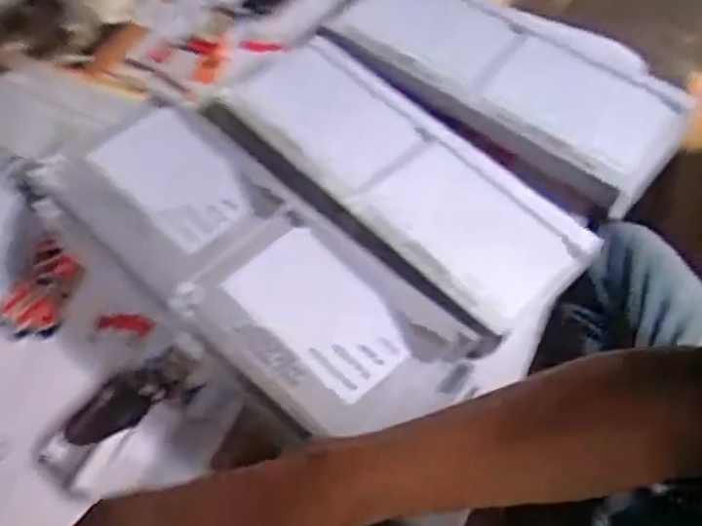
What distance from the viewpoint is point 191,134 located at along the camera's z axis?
0.530m

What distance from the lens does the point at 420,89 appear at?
24.30 inches

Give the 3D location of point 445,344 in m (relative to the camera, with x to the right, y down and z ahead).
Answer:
(0.061, 0.052, 0.459)

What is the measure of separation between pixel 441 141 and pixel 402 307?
6.62 inches

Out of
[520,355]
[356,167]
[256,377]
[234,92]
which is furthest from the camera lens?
[234,92]

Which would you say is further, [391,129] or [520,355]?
[391,129]

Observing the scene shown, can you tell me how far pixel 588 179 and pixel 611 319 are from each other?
22.8cm

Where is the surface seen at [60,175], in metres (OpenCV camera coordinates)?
(-0.211, -0.063, 0.520)

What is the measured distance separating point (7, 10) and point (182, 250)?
0.305 m

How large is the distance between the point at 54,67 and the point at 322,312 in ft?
1.221

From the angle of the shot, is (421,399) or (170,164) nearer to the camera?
(421,399)

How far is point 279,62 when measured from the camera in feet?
2.098

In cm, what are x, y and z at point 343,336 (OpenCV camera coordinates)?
(-0.5, 4.7, 45.3)

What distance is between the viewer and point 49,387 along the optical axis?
1.642ft

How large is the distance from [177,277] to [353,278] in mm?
120

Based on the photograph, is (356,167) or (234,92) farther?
(234,92)

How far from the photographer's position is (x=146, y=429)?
1.541ft

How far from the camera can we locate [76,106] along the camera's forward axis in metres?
0.654

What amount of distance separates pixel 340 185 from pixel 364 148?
1.57 inches

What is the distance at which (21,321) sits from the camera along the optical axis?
0.516m

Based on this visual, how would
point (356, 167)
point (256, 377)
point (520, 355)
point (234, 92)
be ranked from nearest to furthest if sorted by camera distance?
point (256, 377) < point (520, 355) < point (356, 167) < point (234, 92)

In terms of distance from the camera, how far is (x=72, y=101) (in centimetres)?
65.1

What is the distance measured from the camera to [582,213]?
1.876 feet
